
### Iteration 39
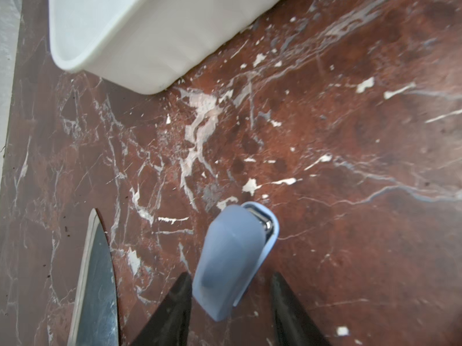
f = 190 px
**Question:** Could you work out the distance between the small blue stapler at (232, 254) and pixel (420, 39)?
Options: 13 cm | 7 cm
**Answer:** 13 cm

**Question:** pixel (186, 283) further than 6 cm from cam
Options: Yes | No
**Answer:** Yes


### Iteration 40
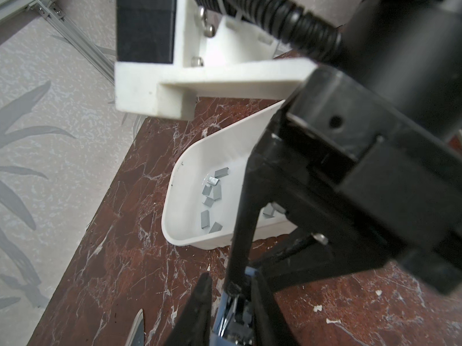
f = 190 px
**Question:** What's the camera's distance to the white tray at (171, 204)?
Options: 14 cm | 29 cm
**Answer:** 29 cm

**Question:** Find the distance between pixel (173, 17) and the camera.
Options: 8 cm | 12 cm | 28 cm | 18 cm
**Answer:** 8 cm

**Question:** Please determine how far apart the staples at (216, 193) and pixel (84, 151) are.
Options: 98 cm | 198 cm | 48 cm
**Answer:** 48 cm


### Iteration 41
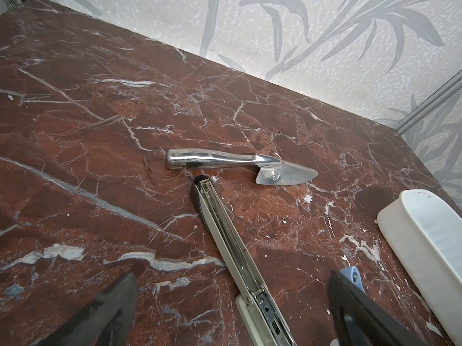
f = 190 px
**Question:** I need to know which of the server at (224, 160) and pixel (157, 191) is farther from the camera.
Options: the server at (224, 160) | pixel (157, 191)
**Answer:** the server at (224, 160)


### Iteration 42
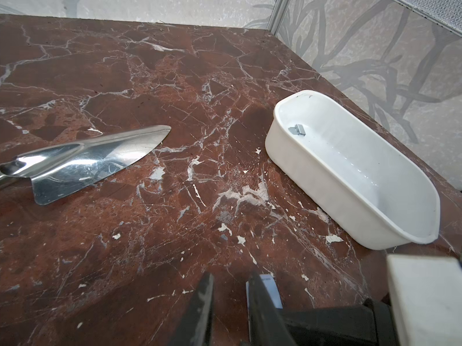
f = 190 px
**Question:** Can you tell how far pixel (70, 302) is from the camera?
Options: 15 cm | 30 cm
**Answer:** 15 cm

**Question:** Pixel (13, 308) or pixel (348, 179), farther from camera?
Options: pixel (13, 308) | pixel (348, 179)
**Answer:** pixel (348, 179)

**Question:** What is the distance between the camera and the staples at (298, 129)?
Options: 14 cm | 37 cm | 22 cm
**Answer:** 37 cm

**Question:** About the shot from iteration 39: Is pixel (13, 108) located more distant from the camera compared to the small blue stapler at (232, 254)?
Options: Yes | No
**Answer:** Yes

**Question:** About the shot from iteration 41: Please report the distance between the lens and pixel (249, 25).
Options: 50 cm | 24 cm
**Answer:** 50 cm

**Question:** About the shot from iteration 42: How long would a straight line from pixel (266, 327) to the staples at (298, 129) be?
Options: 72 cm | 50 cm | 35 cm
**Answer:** 35 cm

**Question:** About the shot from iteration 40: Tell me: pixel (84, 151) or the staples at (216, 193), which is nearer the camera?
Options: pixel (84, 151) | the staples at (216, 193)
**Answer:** the staples at (216, 193)

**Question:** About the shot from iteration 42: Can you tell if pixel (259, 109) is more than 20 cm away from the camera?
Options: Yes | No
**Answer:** Yes

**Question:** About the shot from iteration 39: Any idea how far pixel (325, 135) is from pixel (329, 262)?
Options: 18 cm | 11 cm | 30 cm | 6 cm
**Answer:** 6 cm

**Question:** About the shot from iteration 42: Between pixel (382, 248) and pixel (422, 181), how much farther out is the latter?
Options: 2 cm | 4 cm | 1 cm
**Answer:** 4 cm

